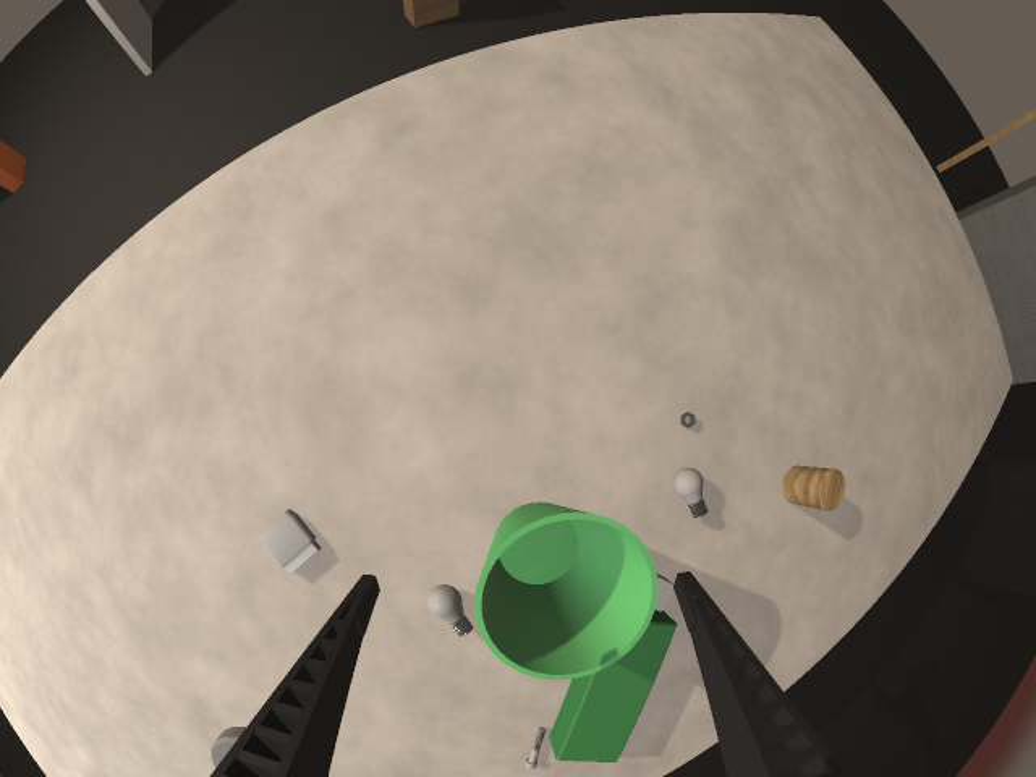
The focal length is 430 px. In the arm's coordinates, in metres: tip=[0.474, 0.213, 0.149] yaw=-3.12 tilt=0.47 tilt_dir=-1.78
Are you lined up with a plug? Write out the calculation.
Plug: pixel (290, 541)
Spot straight below the gripper: (510, 541)
Gap right in the picture ~ -0.138 m
Gap up in the picture ~ -0.028 m
Picture right, in the arm's axes = (cos(yaw), sin(yaw)) = (cos(-3.12), sin(-3.12)) = (-1.000, -0.022)
Picture up, in the arm's axes = (-sin(yaw), cos(yaw)) = (0.022, -1.000)
Move = gap right * picture right + gap up * picture up = -0.138 * (-1.000, -0.022) + (-0.028) * (0.022, -1.000) = (0.137, 0.031) m
New position = tip + move = (0.474, 0.213) + (0.137, 0.031) = (0.611, 0.244) m
Distance to move = sqrt(0.137**2 + 0.031**2) = 0.140 m
Lined up (within 0.02 m)? 0.140 >= 0.02, so no
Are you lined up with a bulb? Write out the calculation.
Bulb: pixel (449, 607)
Spot straight below the gripper: (510, 541)
Gap right in the picture ~ -0.032 m
Gap up in the picture ~ -0.064 m
Picture right, in the arm's axes = (cos(yaw), sin(yaw)) = (cos(-3.12), sin(-3.12)) = (-1.000, -0.022)
Picture up, in the arm's axes = (-sin(yaw), cos(yaw)) = (0.022, -1.000)
Move = gap right * picture right + gap up * picture up = -0.032 * (-1.000, -0.022) + (-0.064) * (0.022, -1.000) = (0.031, 0.065) m
New position = tip + move = (0.474, 0.213) + (0.031, 0.065) = (0.505, 0.278) m
Distance to move = sqrt(0.031**2 + 0.065**2) = 0.072 m
Lined up (within 0.02 m)? 0.072 >= 0.02, so no
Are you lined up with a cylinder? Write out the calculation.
Cylinder: pixel (815, 488)
Spot straight below the gripper: (510, 541)
Gap right in the picture ~ 0.224 m
Gap up in the picture ~ -0.002 m
Picture right, in the arm's axes = (cos(yaw), sin(yaw)) = (cos(-3.12), sin(-3.12)) = (-1.000, -0.022)
Picture up, in the arm's axes = (-sin(yaw), cos(yaw)) = (0.022, -1.000)
Move = gap right * picture right + gap up * picture up = 0.224 * (-1.000, -0.022) + (-0.002) * (0.022, -1.000) = (-0.224, -0.003) m
New position = tip + move = (0.474, 0.213) + (-0.224, -0.003) = (0.250, 0.210) m
Distance to move = sqrt((-0.224)**2 + (-0.003)**2) = 0.224 m
Lined up (within 0.02 m)? 0.224 >= 0.02, so no
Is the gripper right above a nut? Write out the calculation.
Nut: pixel (692, 418)
Spot straight below the gripper: (510, 541)
Gap right in the picture ~ 0.137 m
Gap up in the picture ~ 0.052 m
Picture right, in the arm's axes = (cos(yaw), sin(yaw)) = (cos(-3.12), sin(-3.12)) = (-1.000, -0.022)
Picture up, in the arm's axes = (-sin(yaw), cos(yaw)) = (0.022, -1.000)
Move = gap right * picture right + gap up * picture up = 0.137 * (-1.000, -0.022) + 0.052 * (0.022, -1.000) = (-0.136, -0.055) m
New position = tip + move = (0.474, 0.213) + (-0.136, -0.055) = (0.338, 0.158) m
Distance to move = sqrt((-0.136)**2 + (-0.055)**2) = 0.147 m
Lined up (within 0.02 m)? 0.147 >= 0.02, so no
